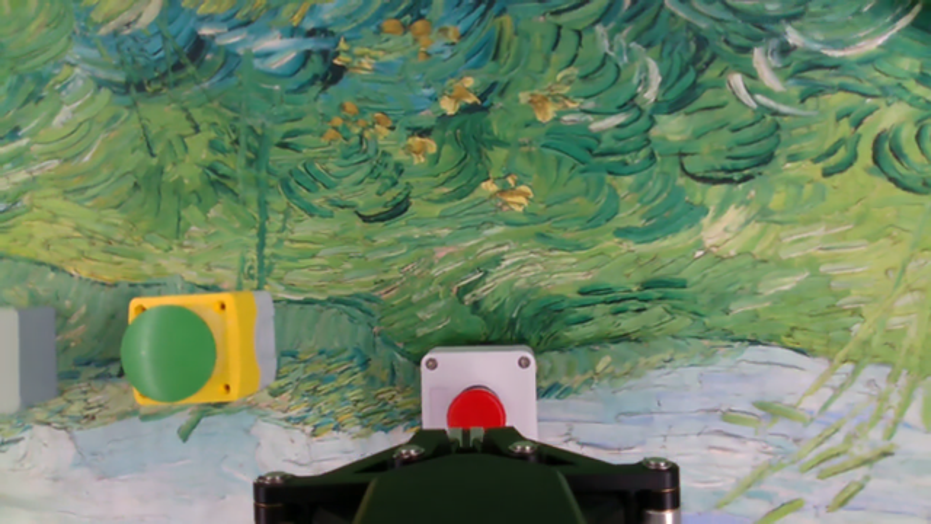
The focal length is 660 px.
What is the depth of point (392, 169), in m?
0.485
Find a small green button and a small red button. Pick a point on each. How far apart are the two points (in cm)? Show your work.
Small green button: at (169, 344), depth: about 41.0 cm
Small red button: at (476, 408), depth: about 37.8 cm
Offset in the image plane: about 19.4 cm
Depth offset = 41.0 - 37.8 = 3.2 cm
Total distance = sqrt(offset in the image plane^2 + depth offset^2) = sqrt(19.4^2 + 3.2^2) = 19.7 cm
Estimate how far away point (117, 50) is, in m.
0.501
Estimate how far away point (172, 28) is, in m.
0.497
